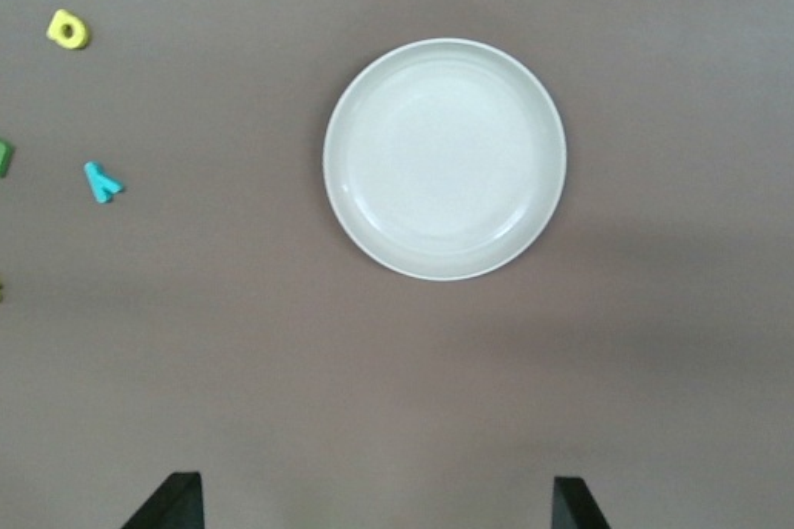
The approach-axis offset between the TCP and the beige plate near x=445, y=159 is 14.1 inches.
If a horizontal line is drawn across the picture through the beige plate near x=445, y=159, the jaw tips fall below it.
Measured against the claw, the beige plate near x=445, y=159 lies right.
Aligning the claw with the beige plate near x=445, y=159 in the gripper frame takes 1.3 inches right and 4.6 inches up.
